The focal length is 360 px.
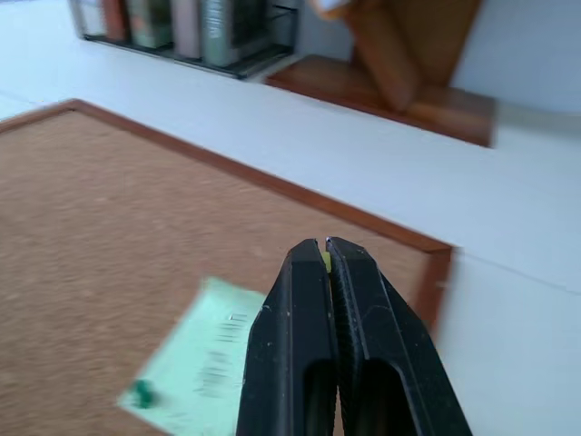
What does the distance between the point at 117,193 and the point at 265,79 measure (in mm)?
278

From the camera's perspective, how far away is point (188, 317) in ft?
0.602

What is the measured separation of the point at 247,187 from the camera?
279 mm

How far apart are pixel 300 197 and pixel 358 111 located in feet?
0.668

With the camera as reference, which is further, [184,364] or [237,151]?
[237,151]

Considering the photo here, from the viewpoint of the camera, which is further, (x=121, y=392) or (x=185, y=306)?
(x=185, y=306)

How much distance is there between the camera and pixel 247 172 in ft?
0.961

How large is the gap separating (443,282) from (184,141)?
24.1 centimetres

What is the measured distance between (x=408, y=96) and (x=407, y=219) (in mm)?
240

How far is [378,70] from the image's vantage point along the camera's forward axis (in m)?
0.405

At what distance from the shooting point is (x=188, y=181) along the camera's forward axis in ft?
0.913

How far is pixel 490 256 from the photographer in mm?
248

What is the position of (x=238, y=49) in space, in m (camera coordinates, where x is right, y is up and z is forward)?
(-0.066, 0.237, 0.494)

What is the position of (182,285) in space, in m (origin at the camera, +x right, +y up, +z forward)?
(-0.057, -0.037, 0.199)

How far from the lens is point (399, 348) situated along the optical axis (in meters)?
0.061

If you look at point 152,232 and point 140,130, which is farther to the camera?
point 140,130

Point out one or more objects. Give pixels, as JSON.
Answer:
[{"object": "yellowish pushpin", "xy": [326, 262]}]

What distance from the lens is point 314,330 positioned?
0.202 ft
